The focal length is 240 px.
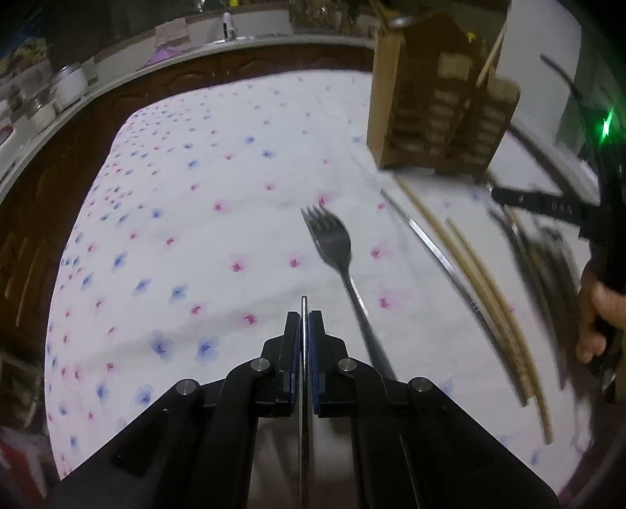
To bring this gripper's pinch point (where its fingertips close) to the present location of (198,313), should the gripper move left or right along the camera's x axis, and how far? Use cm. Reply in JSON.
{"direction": "left", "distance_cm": 6.5}

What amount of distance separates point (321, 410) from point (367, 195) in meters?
0.176

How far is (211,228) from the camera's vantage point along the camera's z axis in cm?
17.8

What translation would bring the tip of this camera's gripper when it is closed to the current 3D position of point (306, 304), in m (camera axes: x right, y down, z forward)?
(0.003, -0.007, 0.011)

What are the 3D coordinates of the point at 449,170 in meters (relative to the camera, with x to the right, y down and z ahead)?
(0.162, -0.095, 0.216)

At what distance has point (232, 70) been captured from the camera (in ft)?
2.798

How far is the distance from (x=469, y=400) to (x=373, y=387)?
110 mm

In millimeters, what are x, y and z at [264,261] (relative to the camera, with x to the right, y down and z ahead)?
(-25, 3, 162)

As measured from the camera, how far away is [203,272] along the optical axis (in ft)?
0.513

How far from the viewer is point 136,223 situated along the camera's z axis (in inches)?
7.17

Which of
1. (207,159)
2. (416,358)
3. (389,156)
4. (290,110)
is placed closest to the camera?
(416,358)

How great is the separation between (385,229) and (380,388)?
0.138 meters

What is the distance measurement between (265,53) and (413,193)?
1.118 m

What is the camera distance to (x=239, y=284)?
152 mm

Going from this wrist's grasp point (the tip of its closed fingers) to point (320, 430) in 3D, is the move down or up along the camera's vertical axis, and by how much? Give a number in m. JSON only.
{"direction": "down", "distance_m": 0.056}

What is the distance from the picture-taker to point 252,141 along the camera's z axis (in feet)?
0.818

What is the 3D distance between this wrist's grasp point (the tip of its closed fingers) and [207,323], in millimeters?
58

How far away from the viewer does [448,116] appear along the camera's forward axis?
164 millimetres

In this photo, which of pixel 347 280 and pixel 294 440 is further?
pixel 347 280

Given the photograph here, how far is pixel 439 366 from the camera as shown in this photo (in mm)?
121

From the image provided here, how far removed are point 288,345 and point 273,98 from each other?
1.253ft

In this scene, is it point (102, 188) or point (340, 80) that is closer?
point (102, 188)

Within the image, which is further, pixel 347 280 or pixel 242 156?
pixel 242 156

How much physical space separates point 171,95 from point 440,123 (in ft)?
4.006

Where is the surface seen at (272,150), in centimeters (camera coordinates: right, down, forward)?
(-3.1, -11.2, 23.7)

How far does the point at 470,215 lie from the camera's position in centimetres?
19.2

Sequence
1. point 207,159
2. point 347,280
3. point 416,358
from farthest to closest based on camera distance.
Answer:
point 207,159 > point 347,280 > point 416,358
